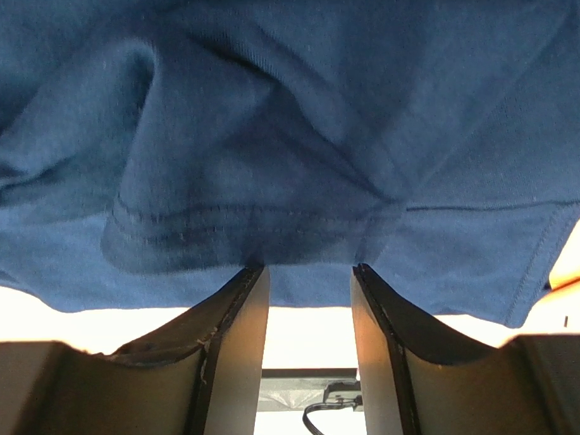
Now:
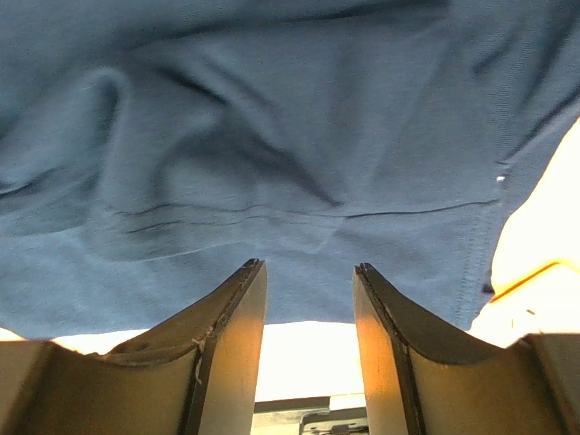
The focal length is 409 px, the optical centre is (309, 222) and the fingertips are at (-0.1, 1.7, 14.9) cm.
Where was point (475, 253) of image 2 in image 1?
[542, 254]
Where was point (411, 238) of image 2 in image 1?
[471, 235]
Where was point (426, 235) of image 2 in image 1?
[489, 232]
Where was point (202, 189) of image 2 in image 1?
[240, 186]
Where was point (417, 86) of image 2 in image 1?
[513, 70]
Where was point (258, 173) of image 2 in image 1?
[305, 166]
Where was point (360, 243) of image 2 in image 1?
[412, 237]
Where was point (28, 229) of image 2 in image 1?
[48, 218]
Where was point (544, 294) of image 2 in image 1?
out of view
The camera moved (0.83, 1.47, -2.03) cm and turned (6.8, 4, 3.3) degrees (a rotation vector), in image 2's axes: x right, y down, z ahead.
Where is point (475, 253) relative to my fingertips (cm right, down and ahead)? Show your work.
Match in image 1: (542, 254)
Lens distortion: small
Without the rotation = (542, 254) rotated by (-6.8, -4, -3.3) degrees = (511, 289)
Parallax in x = 511 - 475 = 36 px
Pixels from centre = 511 - 309 = 202 px
Depth = (focal length × move right - pixels from centre × move ahead) / parallax = (409 × 0.83 - 202 × (-2.03)) / 36 = (339.47 - (-410.06)) / 36 = 749.53 / 36 = 20.8 cm
Right of the camera = (x - centre x) × depth / focal length = (475 - 309) × 20.8 / 409 = 8.4 cm
Down from the camera = (y - centre y) × depth / focal length = (253 - 222) × 20.8 / 409 = 1.6 cm
Offset = (right, down, depth) - fingertips = (8.4, 1.6, 20.8) - (-0.1, 1.7, 14.9) = (8.5, -0.1, 5.9) cm
Between the fingers? no
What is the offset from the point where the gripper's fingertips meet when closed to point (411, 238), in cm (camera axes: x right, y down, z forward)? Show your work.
Match in image 1: (471, 235)
Lens distortion: small
Without the rotation = (471, 235) rotated by (-6.8, -4, -3.3) degrees = (442, 275)
Parallax in y = 275 - 238 = 37 px
Pixels from centre = 275 - 222 = 53 px
Depth = (focal length × move down - pixels from centre × move ahead) / parallax = (409 × 1.47 - 53 × (-2.03)) / 37 = (601.23 - (-107.59)) / 37 = 708.82 / 37 = 19.2 cm
Right of the camera = (x - centre x) × depth / focal length = (411 - 309) × 19.2 / 409 = 4.8 cm
Down from the camera = (y - centre y) × depth / focal length = (238 - 222) × 19.2 / 409 = 0.8 cm
Offset = (right, down, depth) - fingertips = (4.8, 0.8, 19.2) - (-0.1, 1.7, 14.9) = (4.9, -0.9, 4.3) cm
Between the fingers? no
